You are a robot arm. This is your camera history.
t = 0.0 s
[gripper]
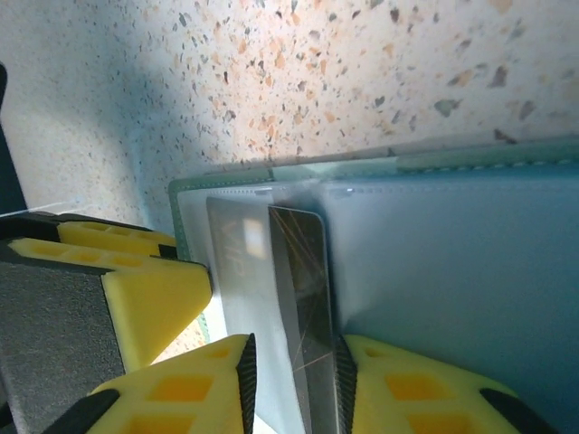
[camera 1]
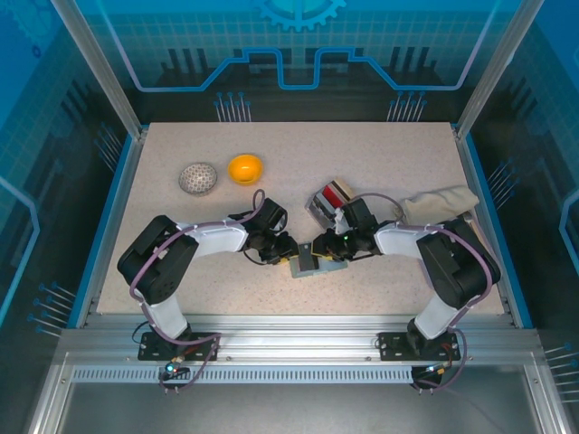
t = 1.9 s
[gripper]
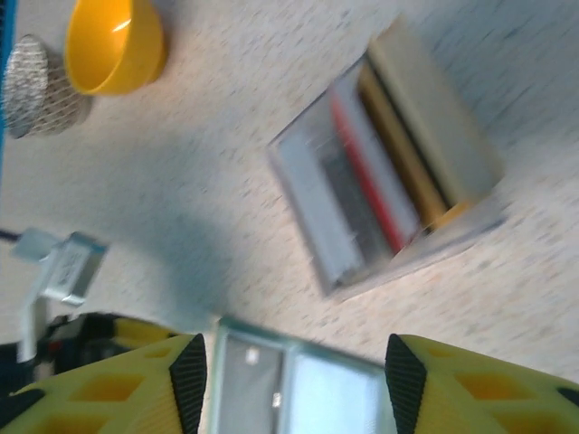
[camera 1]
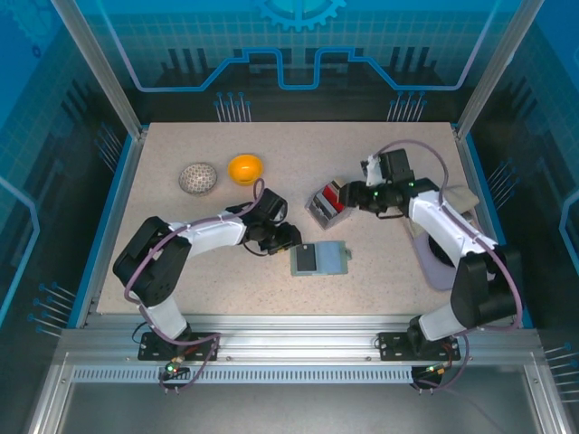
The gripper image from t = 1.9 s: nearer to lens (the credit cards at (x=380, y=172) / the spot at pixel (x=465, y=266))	The credit cards at (x=380, y=172)
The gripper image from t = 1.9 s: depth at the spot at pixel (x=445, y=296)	20.6 cm
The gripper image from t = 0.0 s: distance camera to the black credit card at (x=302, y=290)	10.2 cm
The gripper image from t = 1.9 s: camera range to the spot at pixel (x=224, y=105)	30.9 cm
